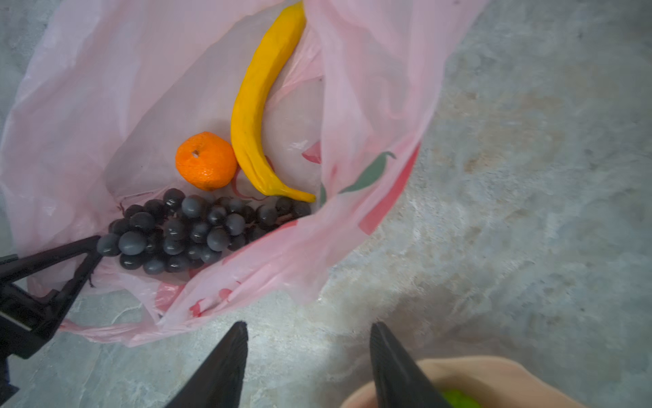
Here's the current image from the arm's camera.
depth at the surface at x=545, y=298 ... 0.21 meters
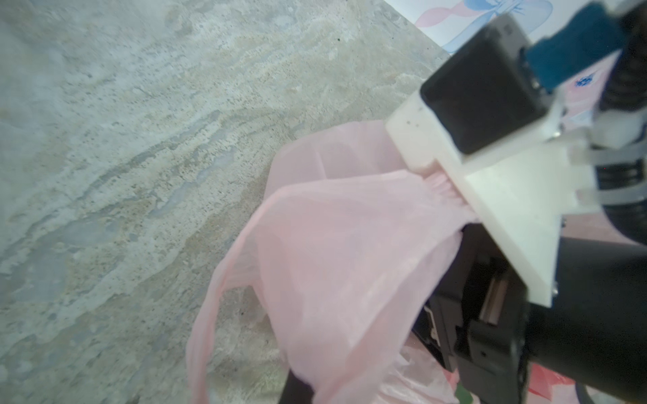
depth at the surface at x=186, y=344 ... 0.13 meters
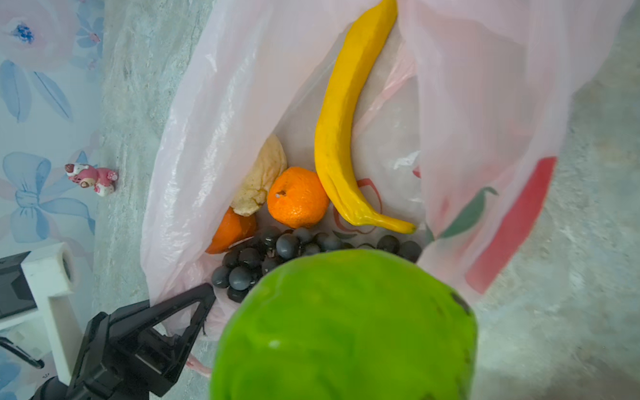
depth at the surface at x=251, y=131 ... 0.22 meters
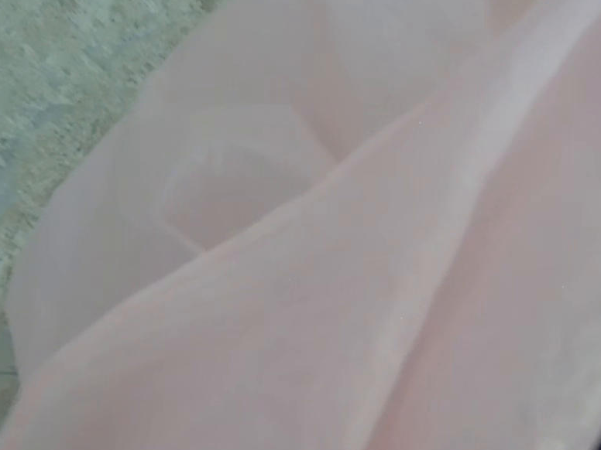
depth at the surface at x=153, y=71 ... 0.17 meters
